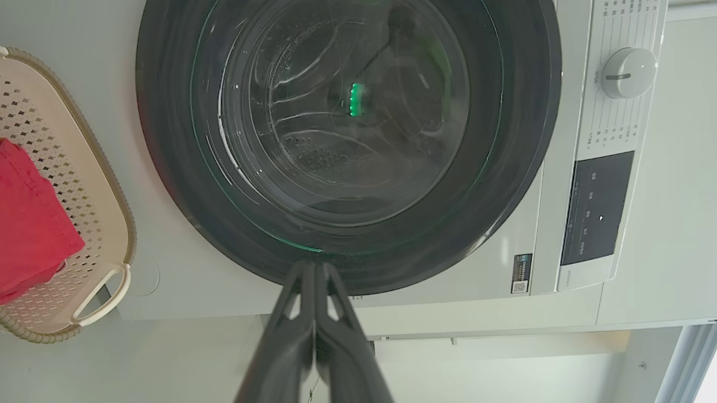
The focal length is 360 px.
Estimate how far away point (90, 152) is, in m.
0.427
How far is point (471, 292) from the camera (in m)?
0.537
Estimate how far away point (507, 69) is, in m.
0.396
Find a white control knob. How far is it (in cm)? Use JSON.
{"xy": [630, 68], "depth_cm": 40.4}
